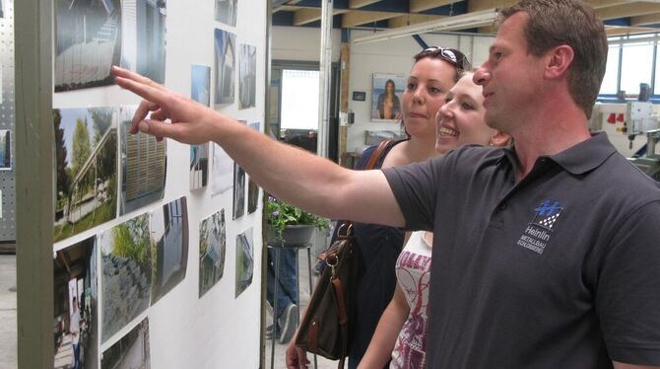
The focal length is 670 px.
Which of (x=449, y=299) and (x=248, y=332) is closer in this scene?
(x=449, y=299)

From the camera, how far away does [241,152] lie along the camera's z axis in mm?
1240

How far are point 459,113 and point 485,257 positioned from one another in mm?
687

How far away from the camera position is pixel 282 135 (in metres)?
11.5

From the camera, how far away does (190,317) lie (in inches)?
58.9

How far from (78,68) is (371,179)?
678 millimetres

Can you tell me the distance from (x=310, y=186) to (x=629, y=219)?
600mm

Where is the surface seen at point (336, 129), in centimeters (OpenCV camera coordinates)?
(11, -91, 1123)

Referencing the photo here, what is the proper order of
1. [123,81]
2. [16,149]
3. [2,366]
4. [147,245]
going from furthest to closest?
[2,366] → [147,245] → [123,81] → [16,149]

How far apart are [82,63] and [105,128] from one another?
0.12 m

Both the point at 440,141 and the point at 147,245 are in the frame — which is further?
the point at 440,141

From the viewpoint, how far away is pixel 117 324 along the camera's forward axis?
1138mm

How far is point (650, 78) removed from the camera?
43.9 ft

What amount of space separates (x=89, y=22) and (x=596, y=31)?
88 cm

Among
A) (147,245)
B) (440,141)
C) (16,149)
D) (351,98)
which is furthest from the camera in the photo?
(351,98)

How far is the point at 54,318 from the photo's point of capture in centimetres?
92

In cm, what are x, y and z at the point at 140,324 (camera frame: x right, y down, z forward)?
(-35, 25, 123)

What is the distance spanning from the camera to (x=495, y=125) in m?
1.33

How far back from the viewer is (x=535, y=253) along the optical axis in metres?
1.14

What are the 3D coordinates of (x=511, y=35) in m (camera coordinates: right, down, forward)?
(0.35, -0.29, 1.30)

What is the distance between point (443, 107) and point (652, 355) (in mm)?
991

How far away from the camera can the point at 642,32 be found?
11.5 meters

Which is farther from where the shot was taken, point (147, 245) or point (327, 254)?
point (327, 254)
